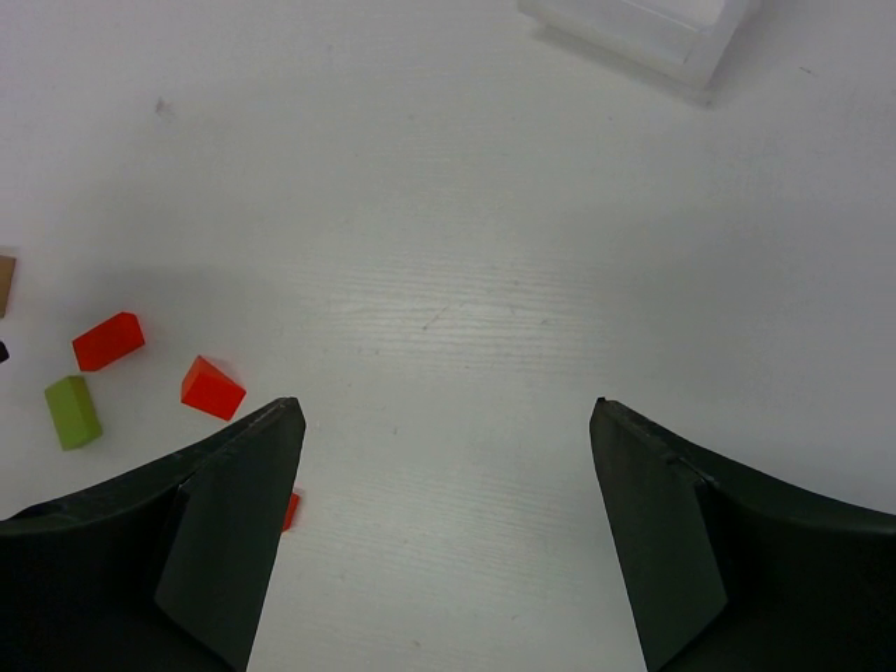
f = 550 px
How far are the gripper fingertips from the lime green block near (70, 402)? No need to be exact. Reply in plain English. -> The Euclidean distance from the gripper fingertips to the lime green block near (70, 402) is 371 millimetres.
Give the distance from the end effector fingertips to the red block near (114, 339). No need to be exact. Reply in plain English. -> The red block near (114, 339) lies roughly 342 millimetres from the fingertips.
